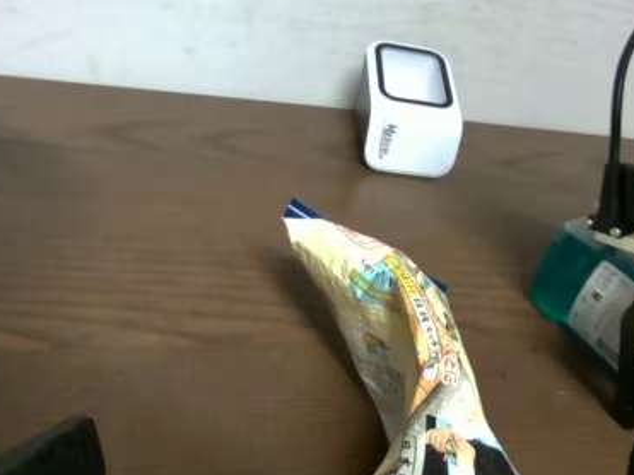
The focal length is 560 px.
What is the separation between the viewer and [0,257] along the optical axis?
0.345 metres

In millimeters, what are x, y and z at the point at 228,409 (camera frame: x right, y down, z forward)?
(-44, 87, 282)

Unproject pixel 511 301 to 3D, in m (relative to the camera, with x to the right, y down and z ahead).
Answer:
(0.142, 0.047, 0.392)

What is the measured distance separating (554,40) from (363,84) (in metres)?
0.256

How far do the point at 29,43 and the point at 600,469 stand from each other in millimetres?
572

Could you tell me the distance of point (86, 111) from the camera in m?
0.513

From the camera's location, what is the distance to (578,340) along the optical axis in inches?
13.70

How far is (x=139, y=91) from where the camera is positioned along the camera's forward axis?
56.6cm

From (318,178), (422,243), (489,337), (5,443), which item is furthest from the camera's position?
(318,178)

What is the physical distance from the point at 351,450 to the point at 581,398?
0.506 feet

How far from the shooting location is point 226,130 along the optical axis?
531mm

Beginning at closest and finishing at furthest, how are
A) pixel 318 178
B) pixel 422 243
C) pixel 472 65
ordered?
pixel 422 243 → pixel 318 178 → pixel 472 65

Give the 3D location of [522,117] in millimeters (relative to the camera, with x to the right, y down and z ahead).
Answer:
(254, -149, 671)

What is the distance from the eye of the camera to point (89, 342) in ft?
0.995

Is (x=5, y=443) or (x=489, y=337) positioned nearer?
(x=5, y=443)

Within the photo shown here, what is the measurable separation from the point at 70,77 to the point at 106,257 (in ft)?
0.912

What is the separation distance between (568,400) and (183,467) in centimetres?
22.3

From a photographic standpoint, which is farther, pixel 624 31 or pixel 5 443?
pixel 624 31

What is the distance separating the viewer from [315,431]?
0.278 m

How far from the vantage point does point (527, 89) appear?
0.650 meters

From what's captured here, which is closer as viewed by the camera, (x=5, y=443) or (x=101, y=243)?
(x=5, y=443)

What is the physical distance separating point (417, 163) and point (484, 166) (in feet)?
0.331

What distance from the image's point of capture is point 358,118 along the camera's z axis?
563 millimetres
